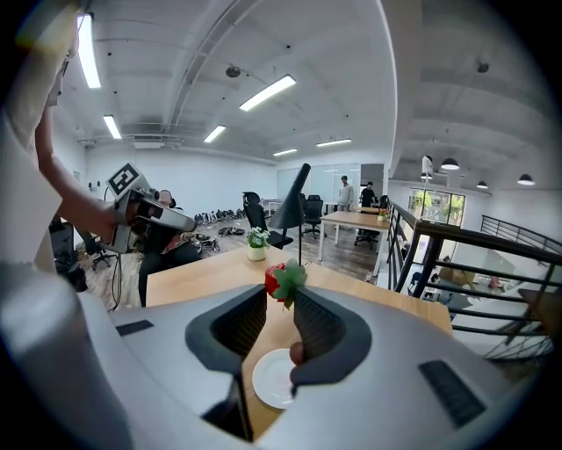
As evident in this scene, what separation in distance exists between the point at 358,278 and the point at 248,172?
586.3 cm

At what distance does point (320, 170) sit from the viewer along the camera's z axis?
17.459 ft

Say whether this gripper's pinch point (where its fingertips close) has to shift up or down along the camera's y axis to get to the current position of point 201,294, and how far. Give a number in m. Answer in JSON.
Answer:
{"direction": "down", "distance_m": 0.250}

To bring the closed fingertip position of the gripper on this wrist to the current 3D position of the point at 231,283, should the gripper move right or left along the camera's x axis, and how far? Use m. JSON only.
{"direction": "left", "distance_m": 0.225}

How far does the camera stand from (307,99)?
2712 mm

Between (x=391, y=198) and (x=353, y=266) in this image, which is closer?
(x=353, y=266)

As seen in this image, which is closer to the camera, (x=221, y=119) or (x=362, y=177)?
(x=221, y=119)

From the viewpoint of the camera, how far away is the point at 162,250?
0.20m

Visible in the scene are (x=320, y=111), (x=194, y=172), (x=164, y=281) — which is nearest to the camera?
(x=164, y=281)

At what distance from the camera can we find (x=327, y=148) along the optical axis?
4.83m

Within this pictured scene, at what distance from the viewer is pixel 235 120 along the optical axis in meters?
3.67

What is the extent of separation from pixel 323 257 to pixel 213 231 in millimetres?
3254

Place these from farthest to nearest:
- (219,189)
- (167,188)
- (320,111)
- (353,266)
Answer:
(219,189)
(167,188)
(320,111)
(353,266)

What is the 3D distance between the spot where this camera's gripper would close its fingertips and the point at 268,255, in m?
0.75

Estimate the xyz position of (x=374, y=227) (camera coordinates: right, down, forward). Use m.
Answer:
(1.210, 0.076, 1.523)

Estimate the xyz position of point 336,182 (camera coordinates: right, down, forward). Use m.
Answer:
(2.234, -1.604, 5.063)

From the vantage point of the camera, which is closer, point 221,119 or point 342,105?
point 342,105

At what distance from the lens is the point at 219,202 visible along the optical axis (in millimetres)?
5129

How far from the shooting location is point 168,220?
0.583 ft

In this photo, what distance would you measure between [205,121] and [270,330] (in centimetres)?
533.7

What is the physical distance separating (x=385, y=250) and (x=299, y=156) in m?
5.17

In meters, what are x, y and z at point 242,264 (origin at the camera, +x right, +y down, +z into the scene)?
(-0.225, 0.243, 0.713)

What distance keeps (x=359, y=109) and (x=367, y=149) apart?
161.0cm

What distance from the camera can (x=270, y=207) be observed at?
20.067 ft

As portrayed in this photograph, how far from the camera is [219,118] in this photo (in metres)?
3.33

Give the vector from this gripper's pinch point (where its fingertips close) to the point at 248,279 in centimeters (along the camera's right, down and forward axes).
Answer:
(-15.4, 22.3, 47.4)

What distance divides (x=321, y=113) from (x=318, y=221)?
335.0 centimetres
